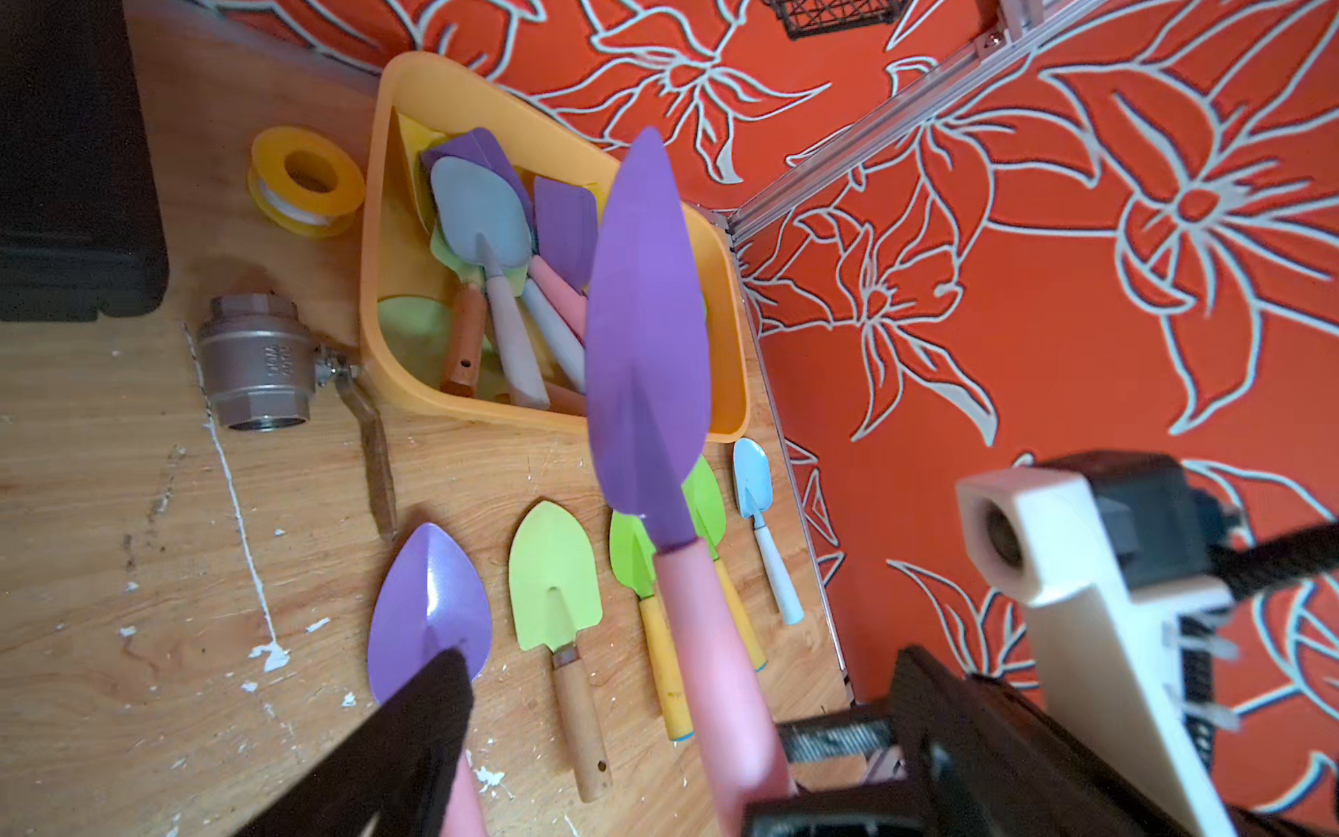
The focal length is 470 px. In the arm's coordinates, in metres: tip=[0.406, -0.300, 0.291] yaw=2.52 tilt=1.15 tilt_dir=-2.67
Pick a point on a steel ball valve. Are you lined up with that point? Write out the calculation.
Steel ball valve: at (252, 364)
Going straight down, the gripper lands at: (339, 665)
Offset right in the picture: about -0.083 m
Offset up in the picture: about 0.126 m
Picture right, in the arm's axes = (cos(yaw), sin(yaw)) = (cos(2.52), sin(2.52)) = (-0.813, 0.582)
Picture up, in the arm's axes = (-sin(yaw), cos(yaw)) = (-0.582, -0.813)
Move = offset right * picture right + offset up * picture up = -0.083 * (-0.813, 0.582) + 0.126 * (-0.582, -0.813) = (-0.006, -0.151) m
New position = tip + move = (0.406, -0.300) + (-0.006, -0.151) = (0.400, -0.451) m
Distance to move = sqrt((-0.006)^2 + (-0.151)^2) = 0.151 m
Lined up (within 0.02 m)? 0.151 >= 0.02, so no
